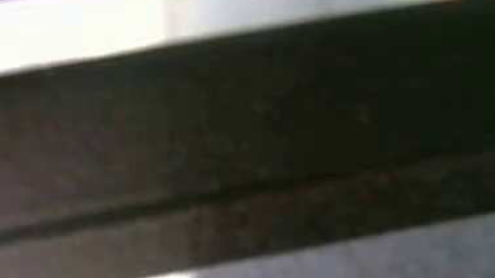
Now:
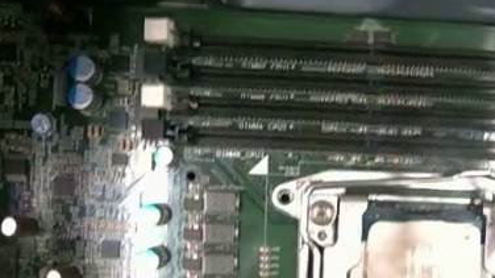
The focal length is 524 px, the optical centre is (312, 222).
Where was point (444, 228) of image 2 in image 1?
out of view
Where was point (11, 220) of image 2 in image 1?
out of view
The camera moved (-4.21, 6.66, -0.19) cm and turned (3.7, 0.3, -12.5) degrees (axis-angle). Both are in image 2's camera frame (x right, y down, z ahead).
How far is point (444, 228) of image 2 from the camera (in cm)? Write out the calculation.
Same point in image 1: out of view, so can't triangulate
Estimated depth ≈ 17.8 cm
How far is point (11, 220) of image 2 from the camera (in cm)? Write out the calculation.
Same point in image 1: out of view, so can't triangulate
Estimated depth ≈ 16.5 cm
